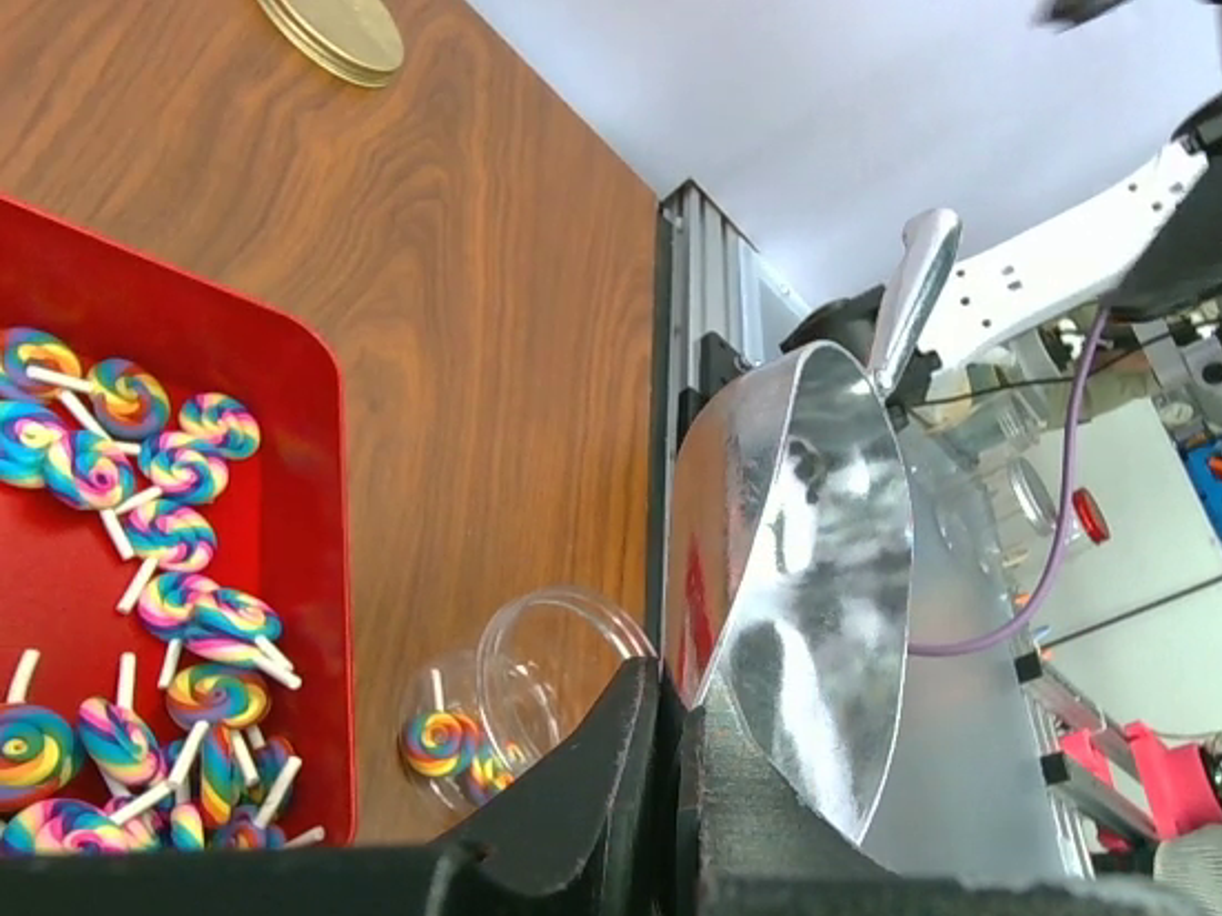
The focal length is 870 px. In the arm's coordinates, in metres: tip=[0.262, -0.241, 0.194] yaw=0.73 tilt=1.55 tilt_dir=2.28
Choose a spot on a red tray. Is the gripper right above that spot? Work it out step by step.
Red tray: at (116, 304)
Spot straight below the gripper: (207, 904)
Gap right in the image ~ -0.100 m
Gap up in the image ~ 0.148 m
Image right, in the arm's axes = (cos(yaw), sin(yaw)) = (cos(0.73), sin(0.73)) = (0.745, 0.667)
Image up, in the arm's axes = (-sin(yaw), cos(yaw)) = (-0.667, 0.745)
Move = gap right * image right + gap up * image up = -0.100 * (0.745, 0.667) + 0.148 * (-0.667, 0.745) = (-0.173, 0.044) m
New position = tip + move = (0.262, -0.241) + (-0.173, 0.044) = (0.089, -0.197) m
Distance to move = sqrt((-0.173)**2 + 0.044**2) = 0.179 m
Lined up (within 0.02 m)? 0.179 >= 0.02, so no
